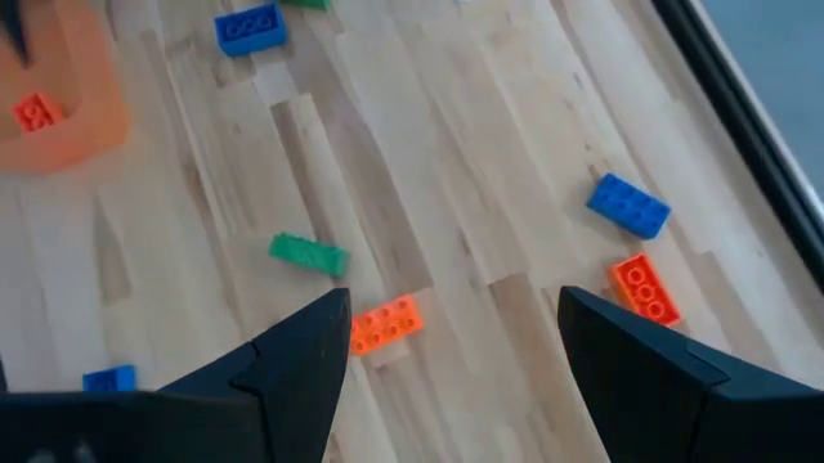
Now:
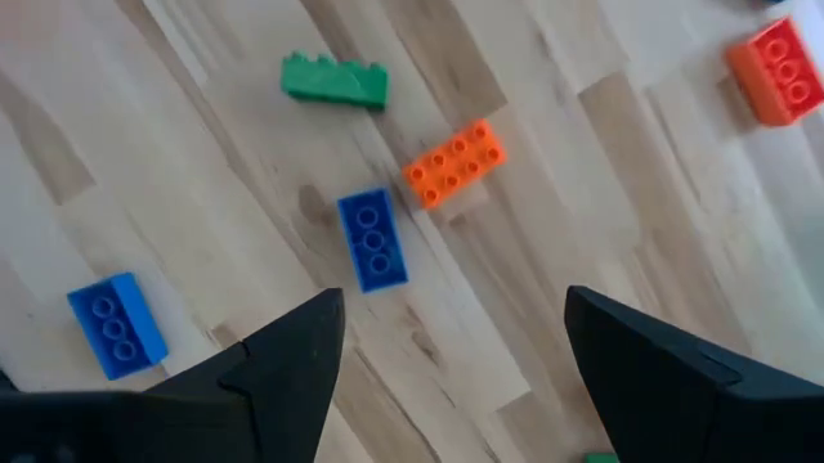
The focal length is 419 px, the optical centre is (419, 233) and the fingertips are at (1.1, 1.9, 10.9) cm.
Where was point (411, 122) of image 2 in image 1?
[359, 288]
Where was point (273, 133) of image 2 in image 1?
[261, 281]
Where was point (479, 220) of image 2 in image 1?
[399, 371]
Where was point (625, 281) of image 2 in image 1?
[515, 444]
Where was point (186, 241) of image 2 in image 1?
[179, 349]
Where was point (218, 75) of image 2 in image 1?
[235, 236]
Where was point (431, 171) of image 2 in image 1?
[362, 328]
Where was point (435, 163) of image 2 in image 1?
[366, 323]
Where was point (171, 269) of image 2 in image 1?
[162, 368]
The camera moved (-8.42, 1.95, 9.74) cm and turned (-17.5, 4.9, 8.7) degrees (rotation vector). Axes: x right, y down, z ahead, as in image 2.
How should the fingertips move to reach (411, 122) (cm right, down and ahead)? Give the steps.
In image 1: (359, 288)
Lens distortion: small
With the camera's turn undone = (359, 288) rotated by (17.5, -4.9, -8.7) degrees = (321, 171)
Disparity in x = 321 - 411 = -90 px
Pixels from centre = 321 - 419 = -98 px
Depth = (focal length · move right - pixels from centre · move ahead) / disparity = (419 · (-8.42) - (-98) · 9.74) / (-90) = (-3527.98 - (-954.52)) / (-90) = -2573.46 / (-90) = 28.6 cm
Right of the camera = (x - centre x) · depth / focal length = (411 - 419) · 28.6 / 419 = -0.5 cm
Down from the camera = (y - centre y) · depth / focal length = (122 - 233) · 28.6 / 419 = -7.6 cm
Offset = (right, down, depth) - fingertips = (-0.5, -7.6, 28.6) - (1.1, 1.9, 10.9) = (-1.6, -9.5, 17.7) cm
Between the fingers? no
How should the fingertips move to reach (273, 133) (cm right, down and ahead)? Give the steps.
In image 1: (261, 281)
Lens distortion: small
With the camera's turn undone = (261, 281) rotated by (17.5, -4.9, -8.7) degrees = (218, 179)
Disparity in x = 218 - 273 = -55 px
Pixels from centre = 218 - 419 = -201 px
Depth = (focal length · move right - pixels from centre · move ahead) / disparity = (419 · (-8.42) - (-201) · 9.74) / (-55) = (-3527.98 - (-1957.74)) / (-55) = -1570.24 / (-55) = 28.5 cm
Right of the camera = (x - centre x) · depth / focal length = (273 - 419) · 28.5 / 419 = -9.9 cm
Down from the camera = (y - centre y) · depth / focal length = (133 - 233) · 28.5 / 419 = -6.8 cm
Offset = (right, down, depth) - fingertips = (-9.9, -6.8, 28.5) - (1.1, 1.9, 10.9) = (-11.0, -8.7, 17.6) cm
Between the fingers? no
